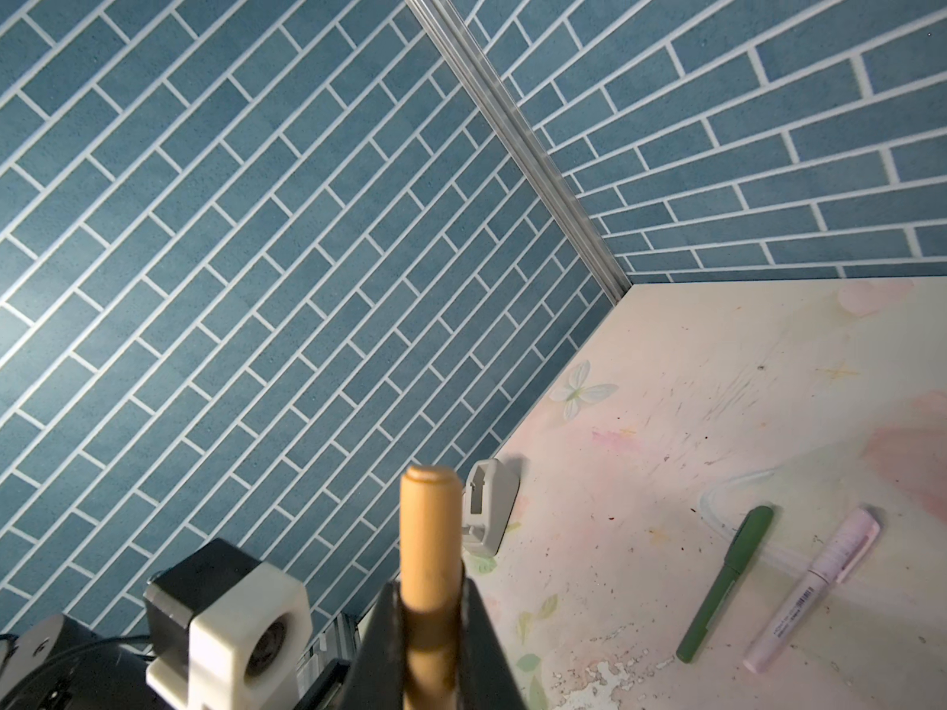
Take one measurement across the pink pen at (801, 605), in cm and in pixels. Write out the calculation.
Real size ≈ 14.0 cm
Edge pixels: (751, 671), (871, 514)
Size in pixels = √((871 - 751)² + (671 - 514)²) = 198 px
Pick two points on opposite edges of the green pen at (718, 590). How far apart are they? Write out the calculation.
Real size ≈ 14.1 cm
Edge pixels: (681, 660), (765, 506)
Size in pixels = √((765 - 681)² + (660 - 506)²) = 175 px
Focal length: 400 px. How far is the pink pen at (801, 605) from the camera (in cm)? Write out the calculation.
Depth = focal length × real size / size in pixels = 400 × 14.0 / 198 = 28.3 cm
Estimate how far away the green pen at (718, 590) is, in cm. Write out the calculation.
Depth = focal length × real size / size in pixels = 400 × 14.1 / 175 = 32.2 cm
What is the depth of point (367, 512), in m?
0.674
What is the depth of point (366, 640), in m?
0.075
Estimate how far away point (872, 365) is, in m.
0.362
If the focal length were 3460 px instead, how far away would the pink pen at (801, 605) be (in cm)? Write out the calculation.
Depth = focal length × real size / size in pixels = 3460 × 14.0 / 198 = 244.6 cm
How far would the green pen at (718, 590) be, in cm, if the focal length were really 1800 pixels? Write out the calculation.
Depth = focal length × real size / size in pixels = 1800 × 14.1 / 175 = 145.0 cm
